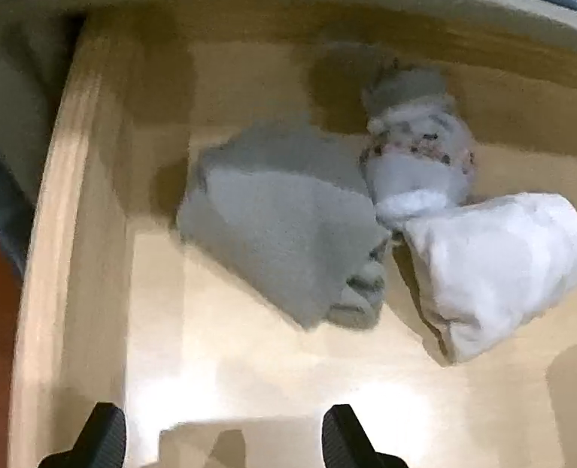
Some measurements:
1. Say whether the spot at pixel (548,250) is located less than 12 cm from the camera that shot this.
no
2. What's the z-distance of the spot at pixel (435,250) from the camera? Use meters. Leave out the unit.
0.192
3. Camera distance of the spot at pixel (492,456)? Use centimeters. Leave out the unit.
18.8
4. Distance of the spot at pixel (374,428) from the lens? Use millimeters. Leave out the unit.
189
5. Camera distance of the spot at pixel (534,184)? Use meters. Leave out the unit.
0.261
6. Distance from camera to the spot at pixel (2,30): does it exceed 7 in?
no
